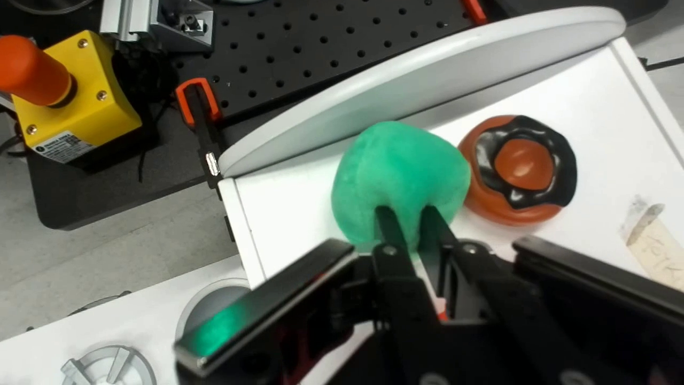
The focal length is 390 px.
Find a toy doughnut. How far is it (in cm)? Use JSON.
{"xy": [523, 163], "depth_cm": 19.6}
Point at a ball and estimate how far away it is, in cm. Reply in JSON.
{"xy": [395, 166], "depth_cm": 16.8}
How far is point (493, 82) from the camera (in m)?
0.233
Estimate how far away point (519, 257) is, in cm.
12.2
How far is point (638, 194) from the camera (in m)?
0.217
